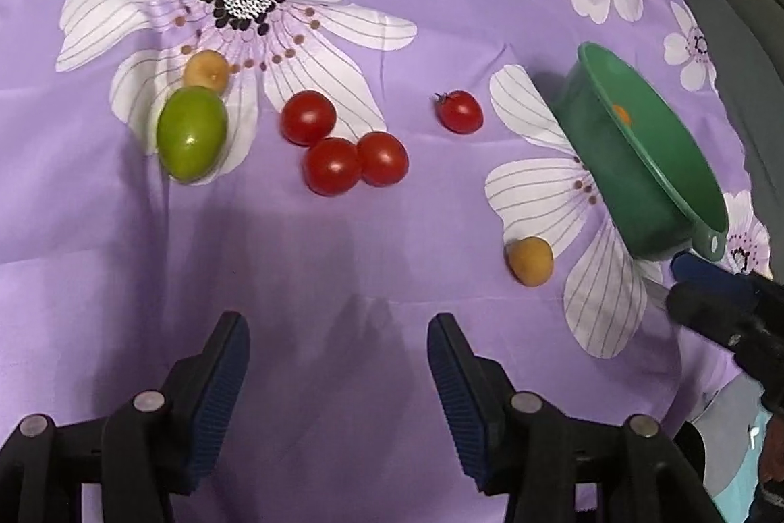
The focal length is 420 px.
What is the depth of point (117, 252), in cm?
12.0
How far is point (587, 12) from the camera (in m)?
0.636
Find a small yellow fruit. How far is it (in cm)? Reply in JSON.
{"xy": [531, 259], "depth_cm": 20.9}
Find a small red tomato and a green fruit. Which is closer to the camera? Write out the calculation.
Small red tomato: at (384, 162), depth ≈ 20.4 cm
Green fruit: at (190, 134), depth ≈ 16.2 cm
Depths: 16.2 < 20.4
Answer: green fruit
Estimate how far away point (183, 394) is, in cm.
7.7
